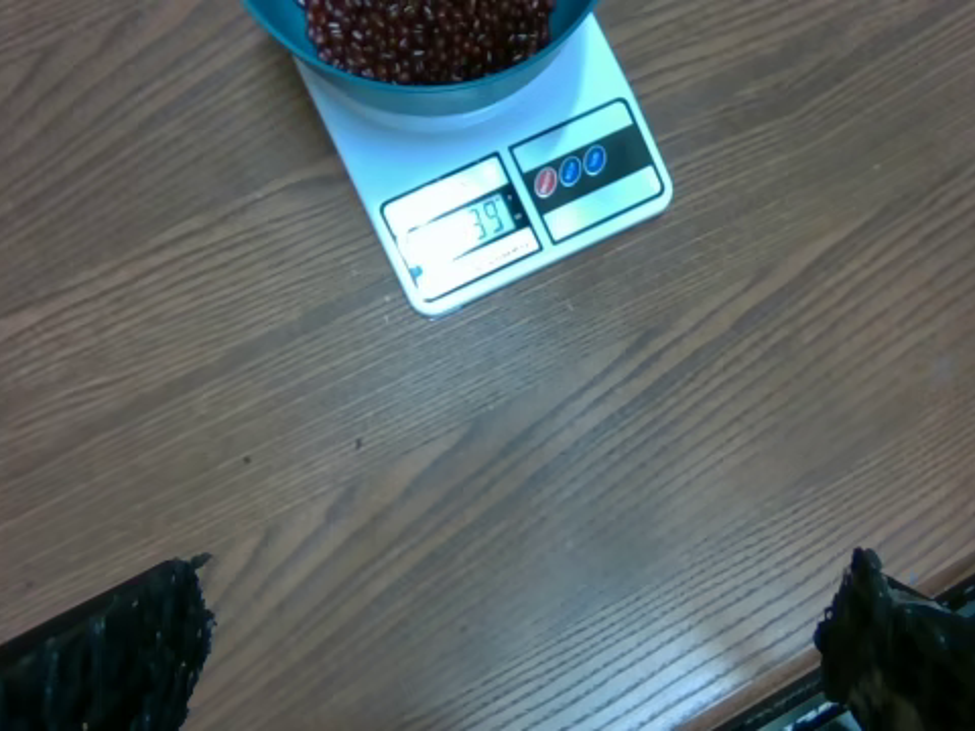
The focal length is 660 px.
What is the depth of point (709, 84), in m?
0.372
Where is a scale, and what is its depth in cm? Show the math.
Position in the image: (498, 185)
Opposite edges: (357, 194), (621, 72)
Span in the image = √((621 - 357)² + (194 - 72)²) = 291 px
Actual span ≈ 15.2 cm
Distance from the camera = focal length · actual span / span in the image = 660 · 15.2 / 291 = 34.5 cm
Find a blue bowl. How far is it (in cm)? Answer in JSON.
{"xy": [453, 98], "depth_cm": 28.1}
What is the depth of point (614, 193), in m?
0.347
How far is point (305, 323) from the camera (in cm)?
34.8
